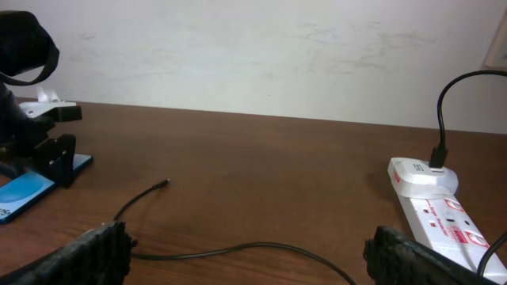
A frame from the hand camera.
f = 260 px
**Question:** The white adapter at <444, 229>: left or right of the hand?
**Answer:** I'm going with right.

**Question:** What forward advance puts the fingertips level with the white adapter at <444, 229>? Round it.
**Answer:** Roughly 15cm ahead of the tips.

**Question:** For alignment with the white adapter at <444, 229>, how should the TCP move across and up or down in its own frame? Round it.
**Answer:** It's 21cm to the right and 13cm down.

